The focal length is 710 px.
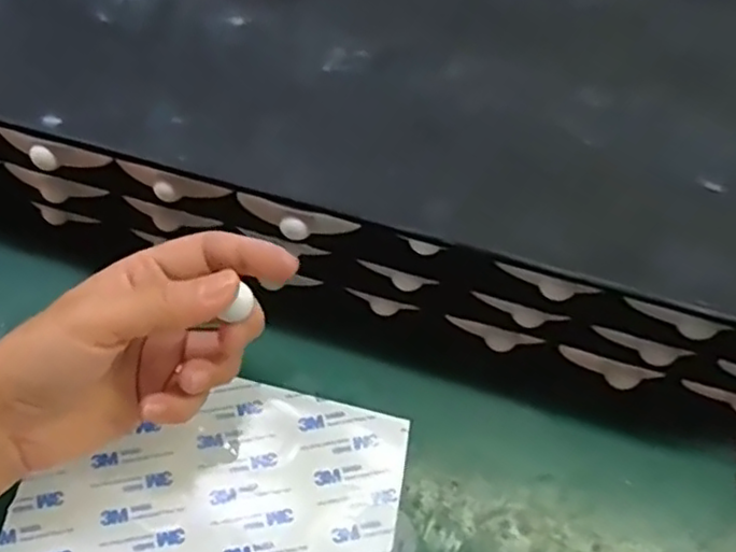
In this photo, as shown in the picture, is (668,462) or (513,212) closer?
(513,212)

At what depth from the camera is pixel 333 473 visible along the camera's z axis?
1.121 ft

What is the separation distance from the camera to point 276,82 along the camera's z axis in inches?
13.57

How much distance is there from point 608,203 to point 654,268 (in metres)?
0.035

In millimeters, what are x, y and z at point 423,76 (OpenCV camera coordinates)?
(23, -96, 367)

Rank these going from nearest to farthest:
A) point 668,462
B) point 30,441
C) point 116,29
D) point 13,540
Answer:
point 30,441 → point 13,540 → point 116,29 → point 668,462

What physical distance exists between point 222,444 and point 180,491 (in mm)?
30

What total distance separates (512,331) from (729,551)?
0.139 m

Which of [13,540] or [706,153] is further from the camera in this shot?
[706,153]

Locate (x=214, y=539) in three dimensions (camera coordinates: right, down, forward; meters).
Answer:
(-0.070, 0.121, 0.312)

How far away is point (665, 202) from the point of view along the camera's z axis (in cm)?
35.3

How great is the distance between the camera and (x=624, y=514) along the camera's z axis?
0.365 m

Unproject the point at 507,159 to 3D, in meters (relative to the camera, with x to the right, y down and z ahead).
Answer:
(0.059, -0.052, 0.347)

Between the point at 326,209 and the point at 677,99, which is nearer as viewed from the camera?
the point at 326,209

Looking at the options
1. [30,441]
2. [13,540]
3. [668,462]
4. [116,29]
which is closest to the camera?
[30,441]

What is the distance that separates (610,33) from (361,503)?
268mm

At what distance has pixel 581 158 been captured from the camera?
1.171ft

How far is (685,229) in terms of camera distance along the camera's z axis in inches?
13.69

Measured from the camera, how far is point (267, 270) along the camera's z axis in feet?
0.956

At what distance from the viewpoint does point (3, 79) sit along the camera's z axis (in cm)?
31.7

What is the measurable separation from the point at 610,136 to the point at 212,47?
0.631ft

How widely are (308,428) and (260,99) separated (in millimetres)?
160

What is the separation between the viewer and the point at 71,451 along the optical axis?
10.99 inches
